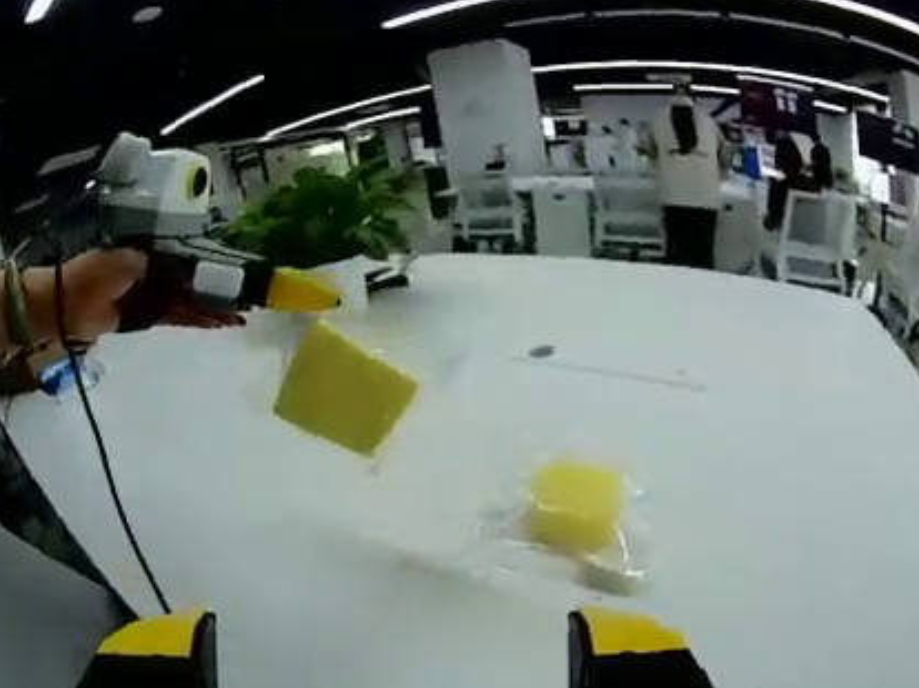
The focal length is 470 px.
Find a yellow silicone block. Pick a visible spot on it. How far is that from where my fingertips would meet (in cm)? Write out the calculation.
Where the fingertips would meet: pixel (430, 603), depth ≈ 12.8 cm
Yellow silicone block: pixel (340, 396), depth ≈ 32.7 cm
Forward = object depth − fingertip depth = 32.7 − 12.8 = 19.9 cm
Right of the fingertips ≈ -4.7 cm
Down from the fingertips ≈ -6.7 cm
Total distance = √(forward² + right² + down²) = √(19.9² + (-4.7)² + (-6.7)²) = 21.5 cm
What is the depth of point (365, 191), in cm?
83.1
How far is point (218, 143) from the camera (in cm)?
494.0
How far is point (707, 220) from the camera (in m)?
2.17
